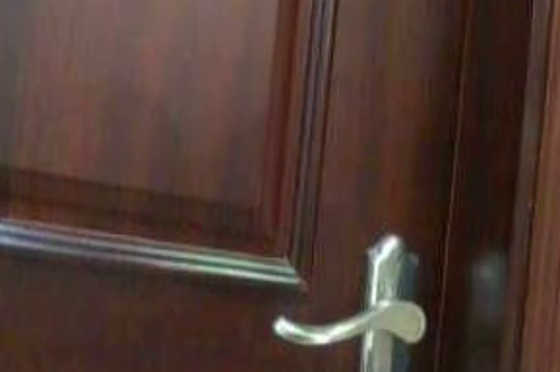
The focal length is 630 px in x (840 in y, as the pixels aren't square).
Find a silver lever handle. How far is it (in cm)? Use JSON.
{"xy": [396, 316], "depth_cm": 48.4}
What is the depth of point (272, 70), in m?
0.506
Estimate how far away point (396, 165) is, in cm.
53.1
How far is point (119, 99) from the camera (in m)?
0.478
